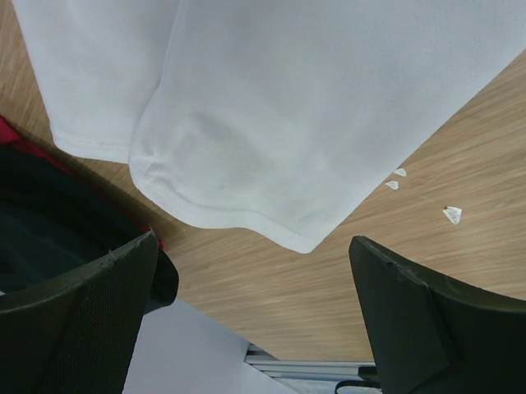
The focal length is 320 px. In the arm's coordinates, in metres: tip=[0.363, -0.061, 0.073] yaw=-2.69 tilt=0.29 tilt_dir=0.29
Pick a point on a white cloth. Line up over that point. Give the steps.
White cloth: at (261, 121)
Going straight down, the gripper lands at: (286, 155)
Gap right in the image ≈ -0.015 m
Gap up in the image ≈ 0.020 m
Image right, in the arm's axes = (cos(yaw), sin(yaw)) = (cos(-2.69), sin(-2.69)) = (-0.900, -0.436)
Image up, in the arm's axes = (-sin(yaw), cos(yaw)) = (0.436, -0.900)
Move = gap right × image right + gap up × image up = -0.015 × (-0.900, -0.436) + 0.020 × (0.436, -0.900) = (0.022, -0.011) m
Goal = tip + move = (0.363, -0.061) + (0.022, -0.011) = (0.385, -0.072) m
Length of the move = √(0.022² + (-0.011)²) = 0.025 m
Lined up already (within 0.02 m)? 0.025 ≥ 0.02, so no
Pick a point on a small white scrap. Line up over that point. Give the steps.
Small white scrap: at (452, 213)
Going straight down, the gripper lands at: (286, 155)
Gap right in the image ≈ 0.101 m
Gap up in the image ≈ -0.020 m
Image right, in the arm's axes = (cos(yaw), sin(yaw)) = (cos(-2.69), sin(-2.69)) = (-0.900, -0.436)
Image up, in the arm's axes = (-sin(yaw), cos(yaw)) = (0.436, -0.900)
Move = gap right × image right + gap up × image up = 0.101 × (-0.900, -0.436) + (-0.020) × (0.436, -0.900) = (-0.100, -0.026) m
Goal = tip + move = (0.363, -0.061) + (-0.100, -0.026) = (0.263, -0.087) m
Length of the move = √((-0.100)² + (-0.026)²) = 0.103 m
Lined up already (within 0.02 m)? 0.103 ≥ 0.02, so no
